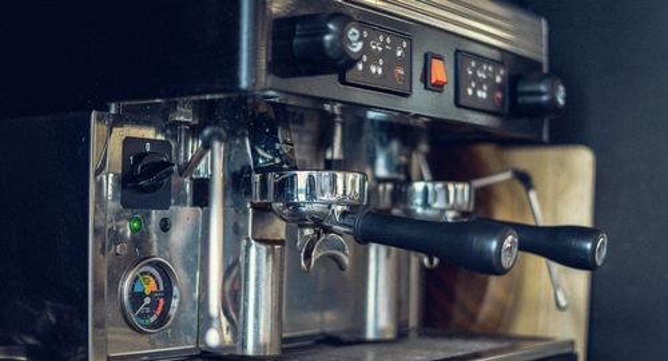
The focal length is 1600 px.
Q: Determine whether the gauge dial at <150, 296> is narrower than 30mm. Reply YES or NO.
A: NO
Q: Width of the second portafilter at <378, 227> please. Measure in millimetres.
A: 60mm, roughly.
